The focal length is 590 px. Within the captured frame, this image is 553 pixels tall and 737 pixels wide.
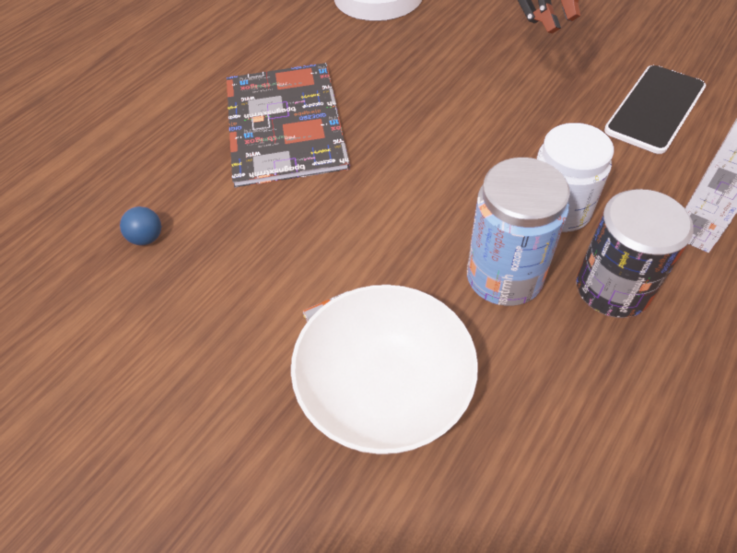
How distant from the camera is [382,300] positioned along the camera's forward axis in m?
0.562

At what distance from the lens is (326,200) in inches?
27.18

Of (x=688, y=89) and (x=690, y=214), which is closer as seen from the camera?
(x=690, y=214)

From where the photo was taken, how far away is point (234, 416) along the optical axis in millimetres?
541

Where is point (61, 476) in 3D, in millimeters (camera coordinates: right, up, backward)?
(-268, -174, -516)

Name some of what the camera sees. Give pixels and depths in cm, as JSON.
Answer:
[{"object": "jar", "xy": [516, 229], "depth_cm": 50.0}, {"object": "ball", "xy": [140, 226], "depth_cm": 63.2}, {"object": "can", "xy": [633, 252], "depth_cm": 50.1}, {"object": "book", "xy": [284, 125], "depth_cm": 75.5}]

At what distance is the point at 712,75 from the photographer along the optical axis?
0.790 m

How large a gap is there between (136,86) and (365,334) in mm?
528

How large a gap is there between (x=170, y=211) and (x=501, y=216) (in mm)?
395

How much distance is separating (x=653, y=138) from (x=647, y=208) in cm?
24.4

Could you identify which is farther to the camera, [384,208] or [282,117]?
[282,117]

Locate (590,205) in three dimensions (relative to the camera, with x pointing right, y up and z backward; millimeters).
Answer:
(230, 73, -614)

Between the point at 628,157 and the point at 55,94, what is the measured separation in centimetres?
76.9

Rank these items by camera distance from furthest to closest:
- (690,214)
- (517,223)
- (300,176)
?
(300,176) → (690,214) → (517,223)

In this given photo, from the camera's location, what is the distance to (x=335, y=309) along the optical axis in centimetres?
55.2

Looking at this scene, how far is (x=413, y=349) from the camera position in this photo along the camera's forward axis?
56.4 centimetres

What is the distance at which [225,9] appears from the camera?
93.8 cm

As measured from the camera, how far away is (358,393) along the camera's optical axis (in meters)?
0.544
